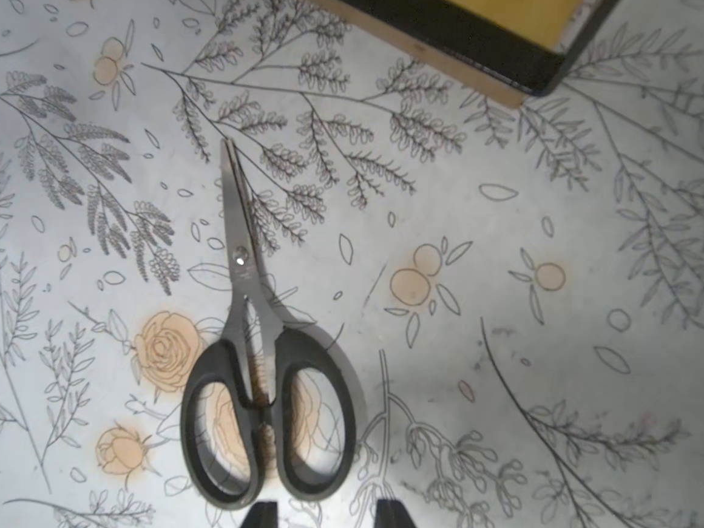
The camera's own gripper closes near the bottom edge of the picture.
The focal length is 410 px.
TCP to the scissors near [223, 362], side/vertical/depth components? 35 millimetres to the left, 6 millimetres up and 50 millimetres forward
